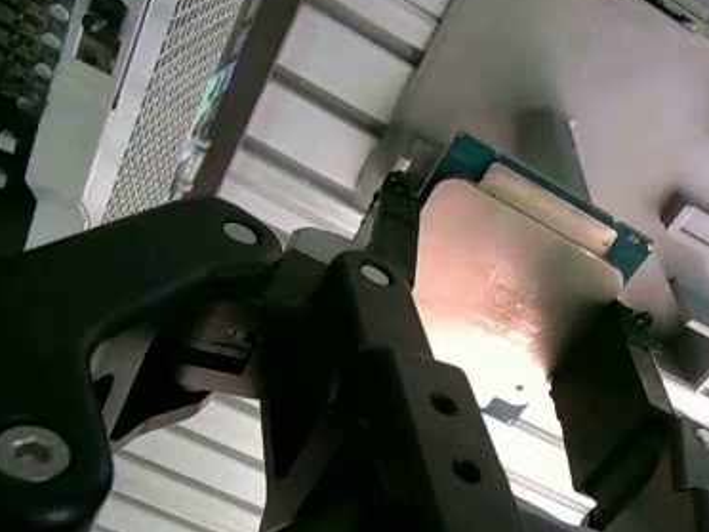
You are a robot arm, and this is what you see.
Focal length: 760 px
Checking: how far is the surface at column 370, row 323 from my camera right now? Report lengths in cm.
9.7 cm
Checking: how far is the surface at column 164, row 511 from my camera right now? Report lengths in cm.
53.4 cm
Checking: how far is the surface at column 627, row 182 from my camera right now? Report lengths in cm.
36.9 cm
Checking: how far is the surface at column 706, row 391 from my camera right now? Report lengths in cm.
42.8 cm
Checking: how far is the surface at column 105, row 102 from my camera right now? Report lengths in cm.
21.5 cm
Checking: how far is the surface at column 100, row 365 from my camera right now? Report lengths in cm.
8.4 cm
